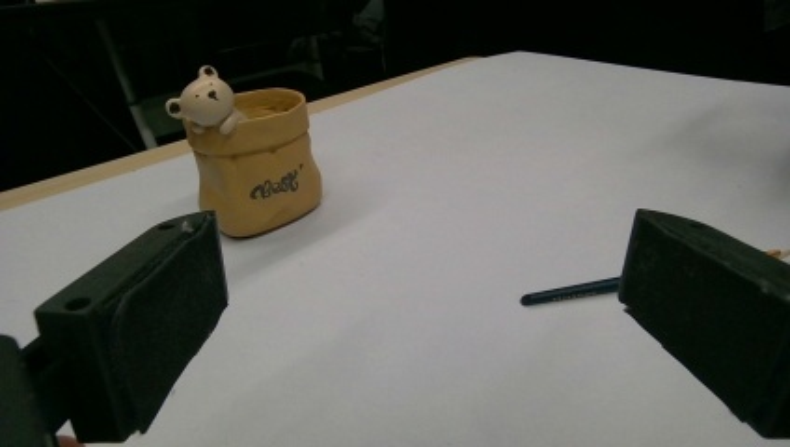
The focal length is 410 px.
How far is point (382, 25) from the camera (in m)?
1.860
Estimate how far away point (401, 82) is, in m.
0.599
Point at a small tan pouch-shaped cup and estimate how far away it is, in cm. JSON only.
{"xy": [256, 162], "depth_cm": 24.6}
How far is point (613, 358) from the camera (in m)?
0.179
